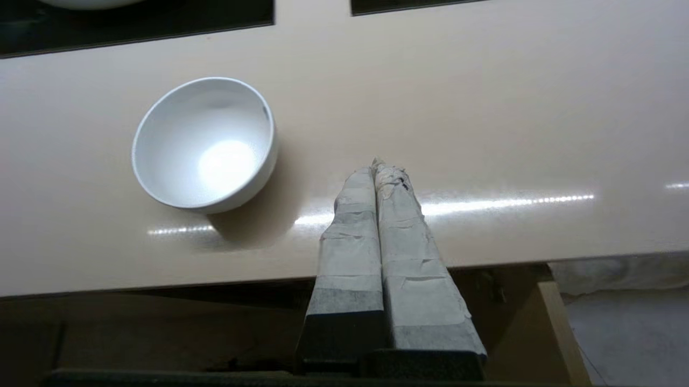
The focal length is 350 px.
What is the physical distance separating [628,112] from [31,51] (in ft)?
2.138

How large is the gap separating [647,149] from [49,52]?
2.103 feet

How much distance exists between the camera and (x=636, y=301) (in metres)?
1.091

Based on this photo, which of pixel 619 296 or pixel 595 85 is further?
pixel 619 296

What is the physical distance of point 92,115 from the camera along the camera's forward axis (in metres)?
0.368

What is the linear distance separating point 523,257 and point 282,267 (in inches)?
7.90

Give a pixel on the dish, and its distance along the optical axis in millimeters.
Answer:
[204, 145], 325 millimeters

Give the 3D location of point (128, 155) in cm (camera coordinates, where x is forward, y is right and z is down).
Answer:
(34.8, -22.1, -3.8)

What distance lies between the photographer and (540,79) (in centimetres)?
34.2

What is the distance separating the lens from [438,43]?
367 millimetres

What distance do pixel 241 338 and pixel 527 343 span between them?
0.950 meters

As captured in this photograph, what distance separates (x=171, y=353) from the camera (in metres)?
1.081

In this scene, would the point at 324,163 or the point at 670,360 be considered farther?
the point at 670,360

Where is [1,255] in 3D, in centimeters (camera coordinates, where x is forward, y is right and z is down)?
(32.0, -32.3, 5.9)

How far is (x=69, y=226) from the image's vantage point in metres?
0.326

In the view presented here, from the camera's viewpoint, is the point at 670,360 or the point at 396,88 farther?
the point at 670,360

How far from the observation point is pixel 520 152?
31.5 cm

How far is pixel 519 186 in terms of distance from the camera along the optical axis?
11.93 inches
